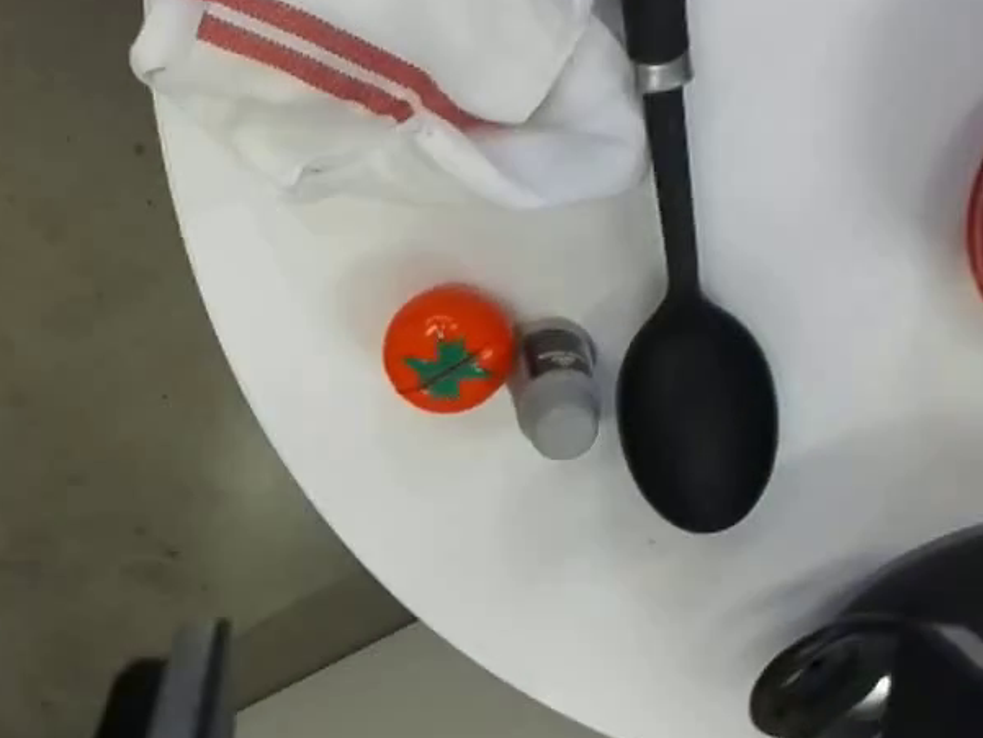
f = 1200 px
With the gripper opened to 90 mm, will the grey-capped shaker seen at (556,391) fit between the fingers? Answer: Yes.
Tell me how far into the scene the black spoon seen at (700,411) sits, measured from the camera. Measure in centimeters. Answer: About 54.4 cm.
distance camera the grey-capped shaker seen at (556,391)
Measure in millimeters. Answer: Estimated at 522 mm.
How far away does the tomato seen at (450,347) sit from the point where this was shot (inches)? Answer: The tomato seen at (450,347) sits about 21.1 in away.
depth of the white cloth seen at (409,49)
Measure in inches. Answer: Roughly 18.9 in from the viewpoint.
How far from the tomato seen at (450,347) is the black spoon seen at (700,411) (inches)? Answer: Straight line: 4.6 in.
